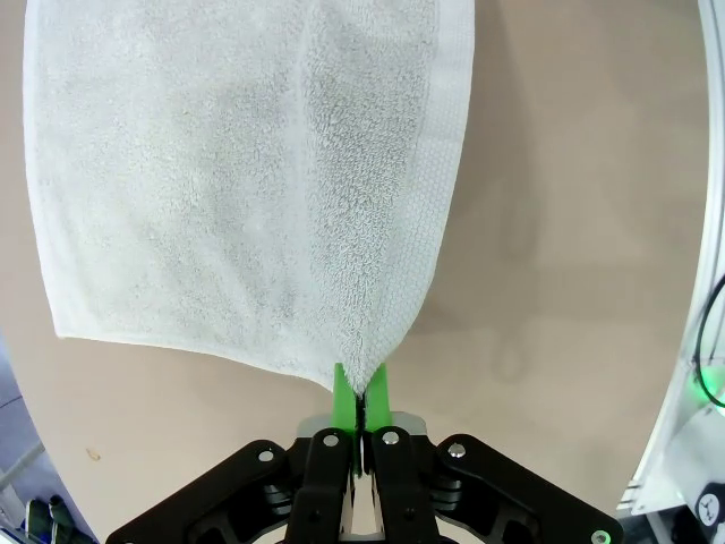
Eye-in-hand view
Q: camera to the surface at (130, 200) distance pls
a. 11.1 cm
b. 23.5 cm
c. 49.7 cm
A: b. 23.5 cm
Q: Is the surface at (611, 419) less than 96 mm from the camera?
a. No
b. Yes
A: a. No
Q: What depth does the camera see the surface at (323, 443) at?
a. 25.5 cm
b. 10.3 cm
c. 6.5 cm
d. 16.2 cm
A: b. 10.3 cm
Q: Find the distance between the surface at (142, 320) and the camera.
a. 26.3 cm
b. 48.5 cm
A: a. 26.3 cm
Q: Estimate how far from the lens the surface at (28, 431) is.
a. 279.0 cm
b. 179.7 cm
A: b. 179.7 cm
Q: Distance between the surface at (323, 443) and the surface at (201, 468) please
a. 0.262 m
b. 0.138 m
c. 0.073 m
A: a. 0.262 m
